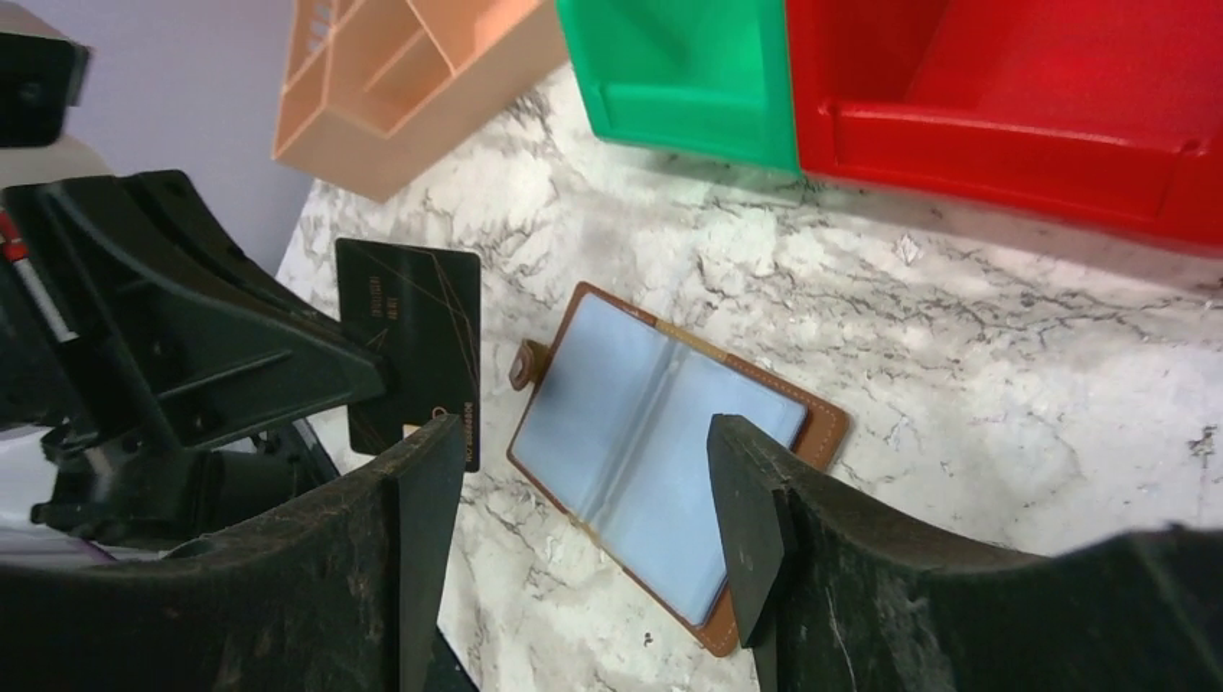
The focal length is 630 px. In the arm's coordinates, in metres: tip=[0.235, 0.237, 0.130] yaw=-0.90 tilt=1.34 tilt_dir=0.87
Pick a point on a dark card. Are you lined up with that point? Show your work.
Dark card: at (410, 287)
Spot straight below the gripper: (801, 487)
Offset right in the image ≈ -0.079 m
Offset up in the image ≈ 0.063 m
Image right, in the arm's axes = (cos(yaw), sin(yaw)) = (cos(-0.90), sin(-0.90)) = (0.622, -0.783)
Image up, in the arm's axes = (-sin(yaw), cos(yaw)) = (0.783, 0.622)
Move = offset right × image right + offset up × image up = -0.079 × (0.622, -0.783) + 0.063 × (0.783, 0.622) = (0.000, 0.101) m
Target = tip + move = (0.235, 0.237) + (0.000, 0.101) = (0.235, 0.338) m
Distance to move = √(0.000² + 0.101²) = 0.101 m
Lined up (within 0.02 m)? 0.101 ≥ 0.02, so no
